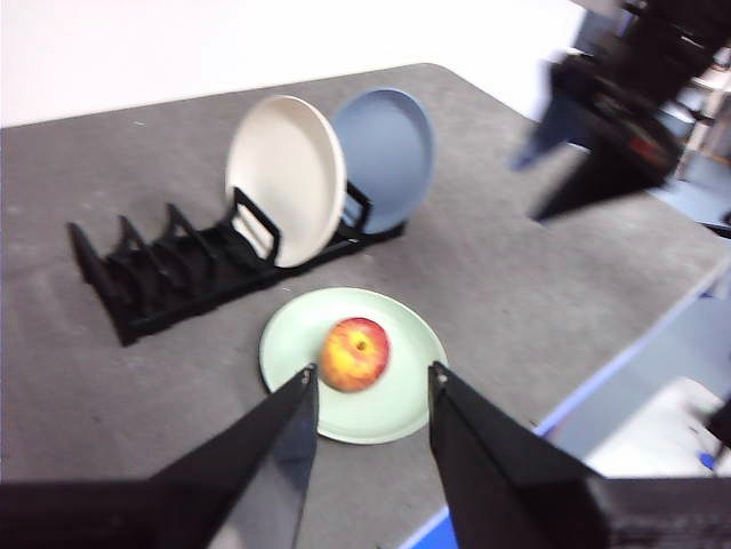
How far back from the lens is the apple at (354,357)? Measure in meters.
roughly 0.50 meters
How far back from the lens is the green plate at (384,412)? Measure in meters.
roughly 0.53 meters
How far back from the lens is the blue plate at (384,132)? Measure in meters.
roughly 0.73 meters
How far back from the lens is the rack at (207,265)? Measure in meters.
roughly 0.56 meters
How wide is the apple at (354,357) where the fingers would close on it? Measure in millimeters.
roughly 67 millimeters
